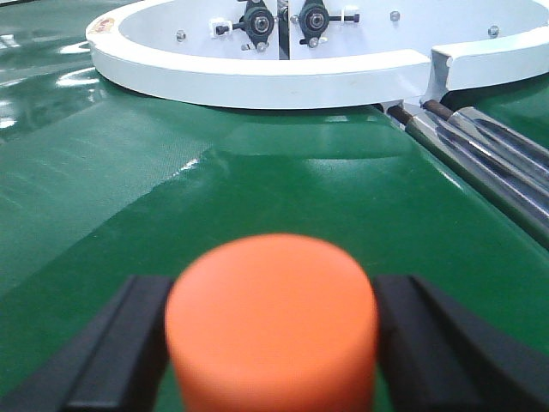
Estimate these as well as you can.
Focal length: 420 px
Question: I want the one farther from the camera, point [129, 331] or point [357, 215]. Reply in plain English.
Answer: Point [357, 215].

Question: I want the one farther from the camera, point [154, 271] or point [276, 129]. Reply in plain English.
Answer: Point [276, 129].

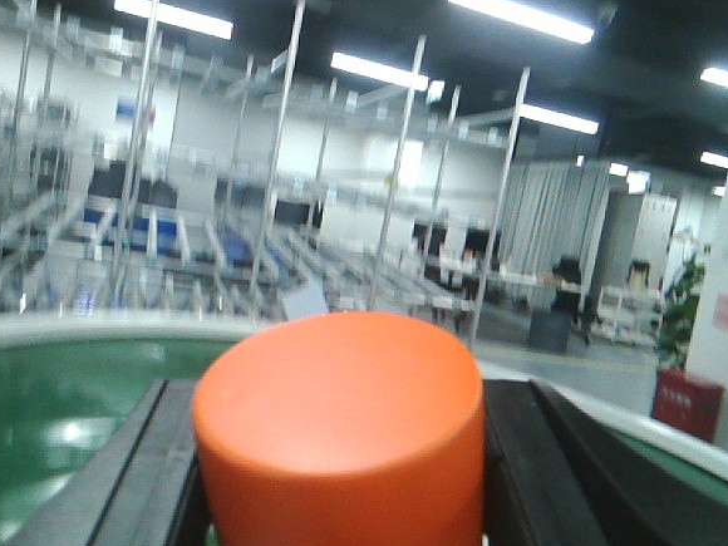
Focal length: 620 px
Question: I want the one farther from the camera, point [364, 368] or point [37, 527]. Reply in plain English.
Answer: Point [364, 368].

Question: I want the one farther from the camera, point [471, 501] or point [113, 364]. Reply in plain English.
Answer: Point [113, 364].

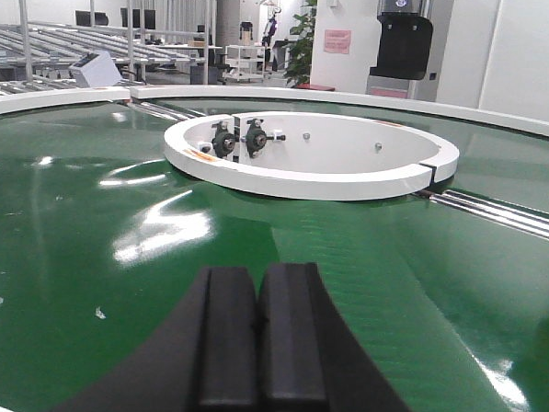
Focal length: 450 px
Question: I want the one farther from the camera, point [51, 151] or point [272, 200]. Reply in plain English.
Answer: Point [51, 151].

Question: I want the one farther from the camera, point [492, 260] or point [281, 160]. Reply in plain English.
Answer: Point [281, 160].

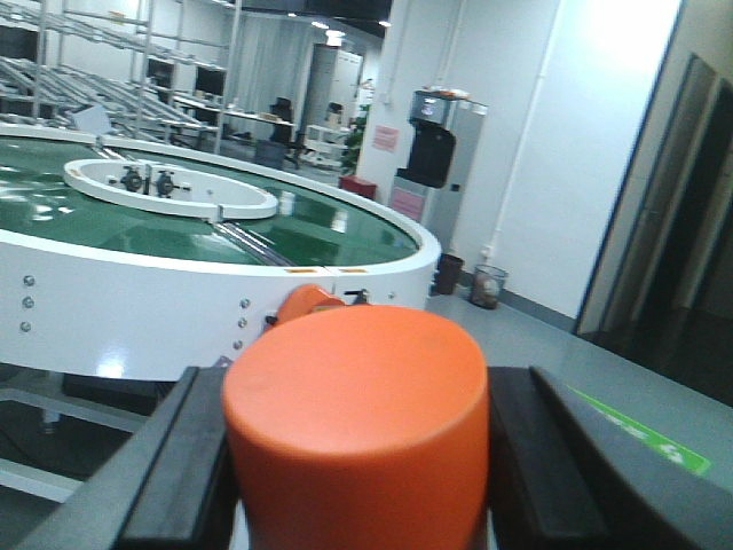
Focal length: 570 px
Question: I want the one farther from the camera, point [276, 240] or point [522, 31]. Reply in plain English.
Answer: Point [522, 31].

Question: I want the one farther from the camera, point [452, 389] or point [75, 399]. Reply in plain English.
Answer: Point [75, 399].

